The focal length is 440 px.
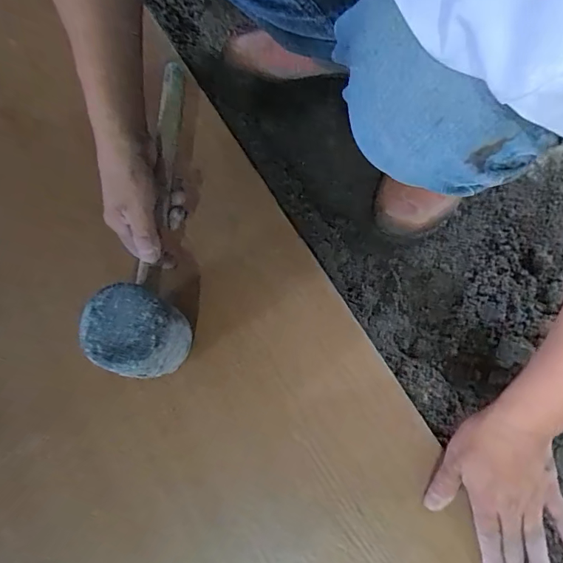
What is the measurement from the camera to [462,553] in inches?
16.66

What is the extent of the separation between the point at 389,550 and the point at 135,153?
1.482ft

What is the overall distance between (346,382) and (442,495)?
0.139 m

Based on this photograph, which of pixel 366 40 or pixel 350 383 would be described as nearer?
pixel 366 40

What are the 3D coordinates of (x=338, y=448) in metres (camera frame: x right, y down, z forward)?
(0.059, 0.172, 0.451)

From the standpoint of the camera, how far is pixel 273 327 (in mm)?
484

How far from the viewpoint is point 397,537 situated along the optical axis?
0.429 metres

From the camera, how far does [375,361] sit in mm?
478

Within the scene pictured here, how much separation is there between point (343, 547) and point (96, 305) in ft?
1.077

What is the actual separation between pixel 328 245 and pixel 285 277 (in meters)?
0.078

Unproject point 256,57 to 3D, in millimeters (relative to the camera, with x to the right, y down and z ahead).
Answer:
(-35, -305, 597)

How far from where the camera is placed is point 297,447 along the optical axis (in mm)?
451

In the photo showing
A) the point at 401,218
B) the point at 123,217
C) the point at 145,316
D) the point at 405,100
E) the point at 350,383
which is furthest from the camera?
the point at 401,218

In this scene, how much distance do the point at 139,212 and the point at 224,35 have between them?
0.420m

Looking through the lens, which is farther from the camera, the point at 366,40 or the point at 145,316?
the point at 145,316

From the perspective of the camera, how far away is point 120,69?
1.367ft

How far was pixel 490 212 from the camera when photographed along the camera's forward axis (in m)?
0.583

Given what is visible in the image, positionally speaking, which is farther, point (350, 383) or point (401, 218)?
point (401, 218)

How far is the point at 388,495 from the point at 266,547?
0.130 metres

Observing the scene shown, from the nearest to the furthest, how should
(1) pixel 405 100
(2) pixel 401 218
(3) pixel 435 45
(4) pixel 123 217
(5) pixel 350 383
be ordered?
(3) pixel 435 45
(1) pixel 405 100
(4) pixel 123 217
(5) pixel 350 383
(2) pixel 401 218

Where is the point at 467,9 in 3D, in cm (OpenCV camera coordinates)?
(7.2, -10.6, 17.0)

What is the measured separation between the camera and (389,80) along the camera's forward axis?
0.737ft

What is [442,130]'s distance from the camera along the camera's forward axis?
226mm
